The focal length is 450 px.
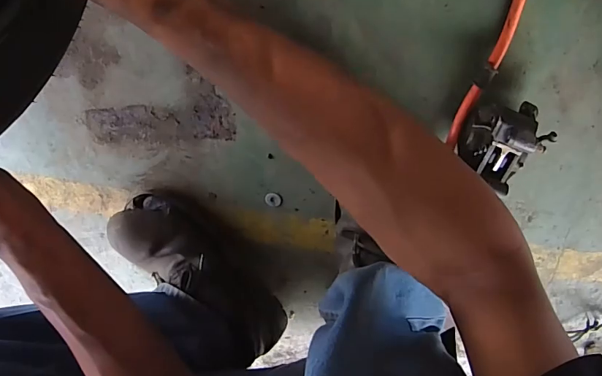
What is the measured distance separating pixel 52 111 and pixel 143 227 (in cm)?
19.0

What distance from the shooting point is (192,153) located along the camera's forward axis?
0.494 m

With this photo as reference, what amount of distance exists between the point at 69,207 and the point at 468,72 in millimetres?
529

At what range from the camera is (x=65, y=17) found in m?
0.302

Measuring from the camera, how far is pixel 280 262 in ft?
1.825

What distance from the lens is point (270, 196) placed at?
510 millimetres

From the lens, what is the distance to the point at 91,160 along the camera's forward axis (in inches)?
20.51

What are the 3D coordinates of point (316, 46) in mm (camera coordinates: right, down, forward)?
(19, -133, 416)

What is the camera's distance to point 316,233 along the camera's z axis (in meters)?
0.528

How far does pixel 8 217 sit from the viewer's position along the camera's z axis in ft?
0.692

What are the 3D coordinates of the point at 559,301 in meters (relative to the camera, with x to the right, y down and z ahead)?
(0.366, 0.150, 0.535)

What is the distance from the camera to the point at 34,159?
0.532m

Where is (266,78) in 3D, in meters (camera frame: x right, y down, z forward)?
(-0.016, -0.056, 0.228)

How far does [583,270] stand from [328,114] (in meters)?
0.478

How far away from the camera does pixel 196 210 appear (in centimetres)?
52.1
